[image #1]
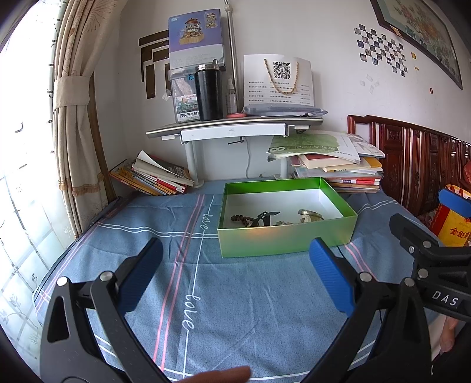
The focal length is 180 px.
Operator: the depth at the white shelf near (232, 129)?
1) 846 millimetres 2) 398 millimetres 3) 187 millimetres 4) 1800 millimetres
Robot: 2
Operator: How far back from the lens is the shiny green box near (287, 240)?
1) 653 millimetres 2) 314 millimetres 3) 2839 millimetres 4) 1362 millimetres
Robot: 2
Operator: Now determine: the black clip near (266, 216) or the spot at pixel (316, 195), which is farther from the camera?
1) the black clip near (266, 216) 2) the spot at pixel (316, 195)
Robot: 2
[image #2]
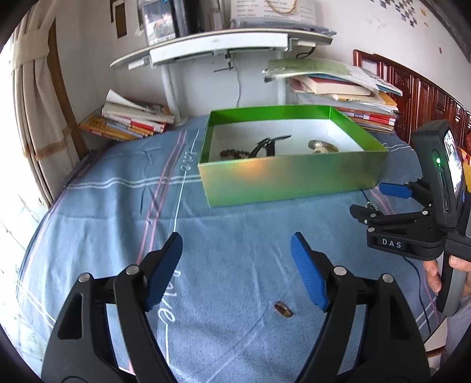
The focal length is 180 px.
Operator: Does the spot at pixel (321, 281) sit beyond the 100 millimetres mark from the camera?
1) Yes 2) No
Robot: 2
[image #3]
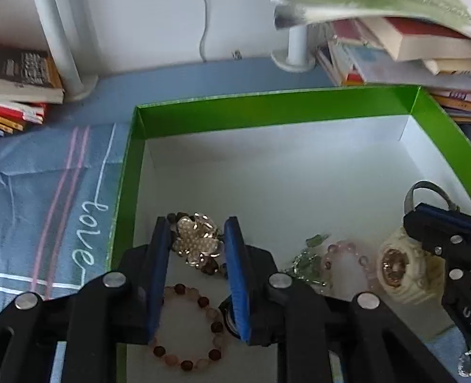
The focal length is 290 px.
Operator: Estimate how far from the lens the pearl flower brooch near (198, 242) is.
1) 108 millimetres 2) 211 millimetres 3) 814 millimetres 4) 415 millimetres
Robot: 2
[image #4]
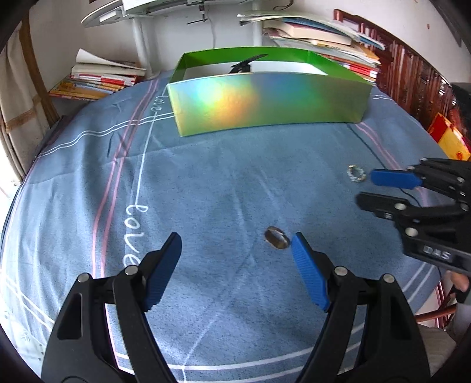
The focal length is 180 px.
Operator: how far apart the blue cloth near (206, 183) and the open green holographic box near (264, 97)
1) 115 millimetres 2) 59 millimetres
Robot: 1
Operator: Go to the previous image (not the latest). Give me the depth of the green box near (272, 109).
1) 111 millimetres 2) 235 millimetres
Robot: 2
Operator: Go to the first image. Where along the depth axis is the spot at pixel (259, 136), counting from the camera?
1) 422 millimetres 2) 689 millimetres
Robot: 2
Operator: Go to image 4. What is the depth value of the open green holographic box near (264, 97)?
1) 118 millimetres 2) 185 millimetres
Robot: 2
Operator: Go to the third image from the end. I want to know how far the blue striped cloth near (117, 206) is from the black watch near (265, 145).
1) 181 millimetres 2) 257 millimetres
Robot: 2
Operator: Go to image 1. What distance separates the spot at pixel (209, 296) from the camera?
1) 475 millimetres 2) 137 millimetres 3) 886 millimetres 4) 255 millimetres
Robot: 4
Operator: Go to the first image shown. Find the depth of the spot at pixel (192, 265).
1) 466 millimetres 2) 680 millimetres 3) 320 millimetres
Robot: 3
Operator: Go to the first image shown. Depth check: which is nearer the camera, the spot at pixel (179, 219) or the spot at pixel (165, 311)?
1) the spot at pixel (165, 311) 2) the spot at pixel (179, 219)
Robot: 1
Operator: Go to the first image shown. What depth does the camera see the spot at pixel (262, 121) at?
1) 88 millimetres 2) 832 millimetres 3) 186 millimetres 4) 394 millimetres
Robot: 4
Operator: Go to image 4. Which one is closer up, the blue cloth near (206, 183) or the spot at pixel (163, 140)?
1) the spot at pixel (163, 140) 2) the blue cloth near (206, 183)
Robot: 2
